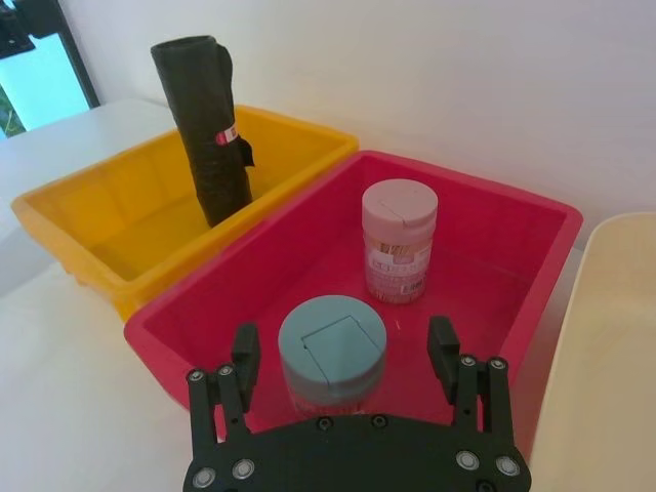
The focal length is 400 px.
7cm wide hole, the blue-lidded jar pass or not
yes
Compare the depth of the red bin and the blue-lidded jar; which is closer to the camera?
the blue-lidded jar
